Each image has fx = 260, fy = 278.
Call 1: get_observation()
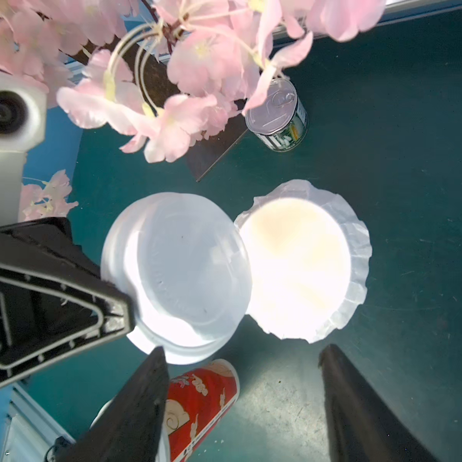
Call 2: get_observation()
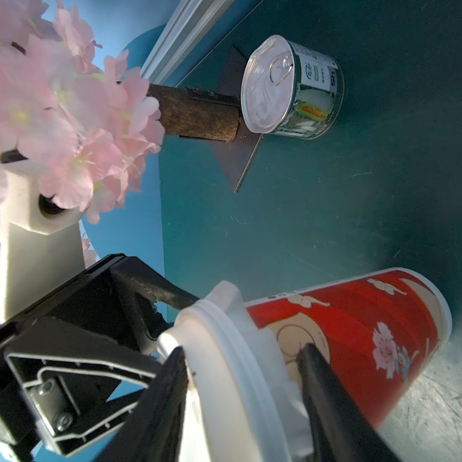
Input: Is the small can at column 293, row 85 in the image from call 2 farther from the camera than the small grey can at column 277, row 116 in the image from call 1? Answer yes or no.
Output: no
